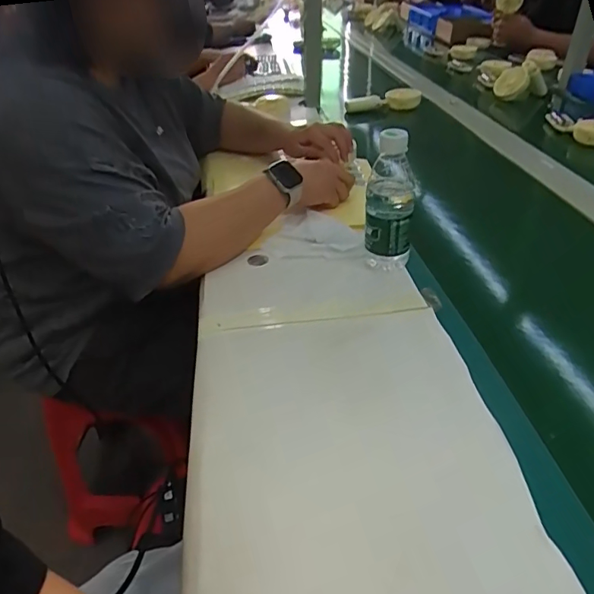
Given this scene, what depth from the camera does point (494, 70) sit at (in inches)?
58.25

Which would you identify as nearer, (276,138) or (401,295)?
(401,295)

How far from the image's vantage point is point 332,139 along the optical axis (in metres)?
0.865

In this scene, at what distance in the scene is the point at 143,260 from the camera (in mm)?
641

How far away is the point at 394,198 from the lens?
0.628 m

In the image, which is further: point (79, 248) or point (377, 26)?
point (377, 26)

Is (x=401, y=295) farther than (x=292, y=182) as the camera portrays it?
No

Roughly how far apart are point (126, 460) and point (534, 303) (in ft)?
3.658

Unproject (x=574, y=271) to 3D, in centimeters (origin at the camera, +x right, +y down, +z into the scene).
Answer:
(62.4, -5.7, 112.5)

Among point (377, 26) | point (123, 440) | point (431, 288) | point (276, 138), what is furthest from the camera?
point (377, 26)

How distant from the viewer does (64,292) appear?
0.727 meters

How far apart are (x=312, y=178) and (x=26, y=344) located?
49.2 centimetres

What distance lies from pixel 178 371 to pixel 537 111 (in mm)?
1197

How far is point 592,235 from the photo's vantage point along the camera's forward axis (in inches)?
42.74

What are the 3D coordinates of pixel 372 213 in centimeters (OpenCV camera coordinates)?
(9.6, -10.6, 63.8)

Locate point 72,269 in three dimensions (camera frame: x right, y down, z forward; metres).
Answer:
(-0.310, -0.038, 0.692)

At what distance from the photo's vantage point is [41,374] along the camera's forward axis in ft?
2.556

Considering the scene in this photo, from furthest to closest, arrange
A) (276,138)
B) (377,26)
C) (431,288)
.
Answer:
(377,26) > (276,138) > (431,288)

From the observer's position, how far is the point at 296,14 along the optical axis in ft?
8.147

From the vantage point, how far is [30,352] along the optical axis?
29.59 inches

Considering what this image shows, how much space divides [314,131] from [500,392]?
1.794 ft

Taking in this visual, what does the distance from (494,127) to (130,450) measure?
1279mm

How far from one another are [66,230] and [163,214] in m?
0.126
